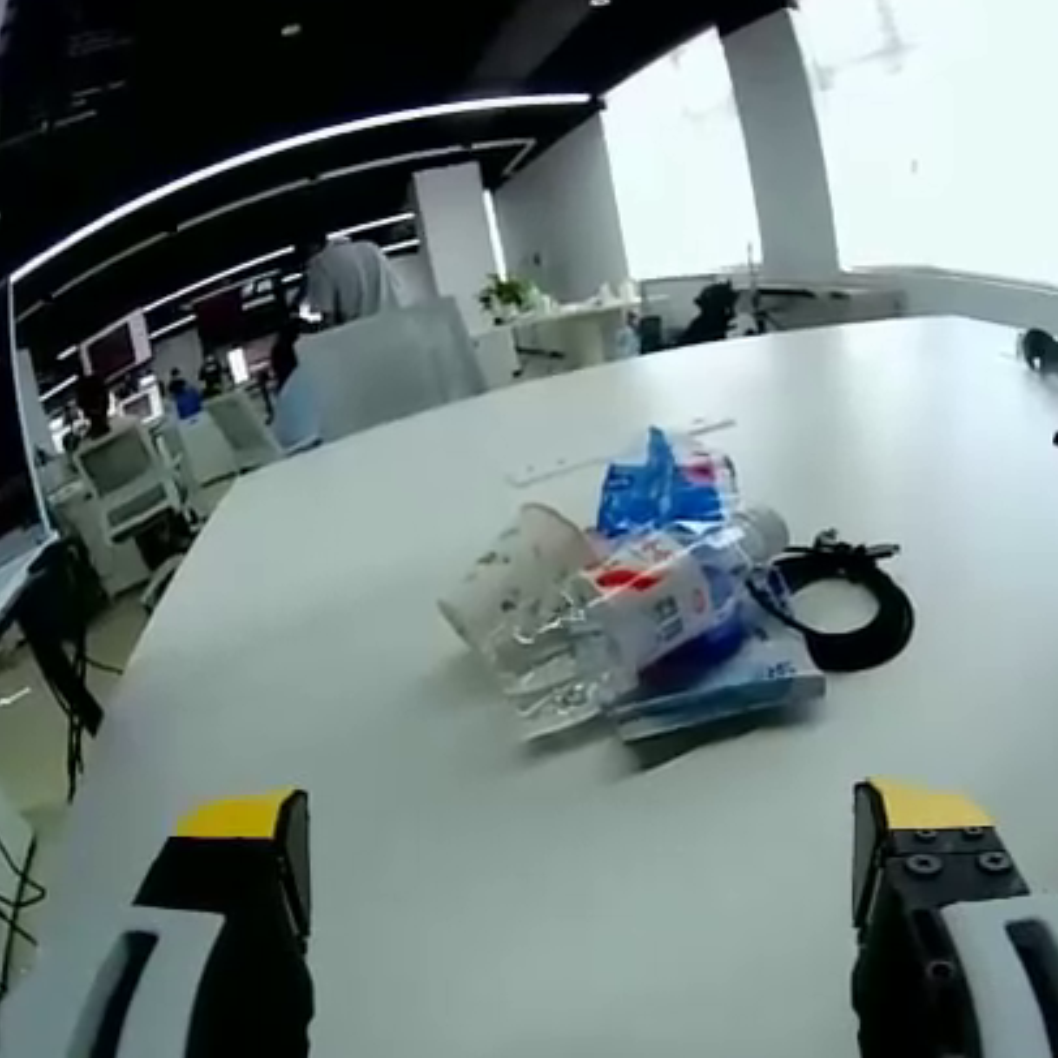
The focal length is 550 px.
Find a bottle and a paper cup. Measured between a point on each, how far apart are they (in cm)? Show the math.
Bottle: at (671, 590), depth ≈ 26.3 cm
Paper cup: at (543, 545), depth ≈ 30.7 cm
Offset in the image plane ≈ 6.7 cm
Depth offset = 30.7 − 26.3 = 4.4 cm
Total distance = √(offset in the image plane² + depth offset²) = √(6.7² + 4.4²) = 8.0 cm
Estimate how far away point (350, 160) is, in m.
3.90
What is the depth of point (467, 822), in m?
0.23
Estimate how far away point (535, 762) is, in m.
0.26
